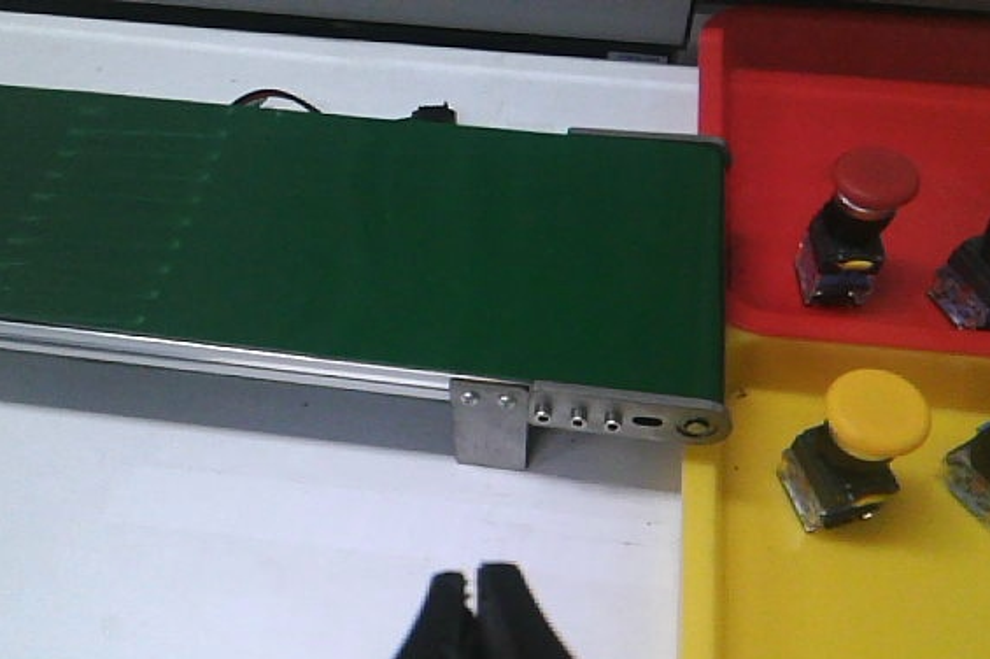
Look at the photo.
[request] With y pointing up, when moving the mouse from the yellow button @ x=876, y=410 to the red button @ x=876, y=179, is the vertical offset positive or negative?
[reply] positive
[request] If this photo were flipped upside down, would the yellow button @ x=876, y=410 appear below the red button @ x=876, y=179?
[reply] no
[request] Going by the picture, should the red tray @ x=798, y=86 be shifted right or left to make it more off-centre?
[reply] right
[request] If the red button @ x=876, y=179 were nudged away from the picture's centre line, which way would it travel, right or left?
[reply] right
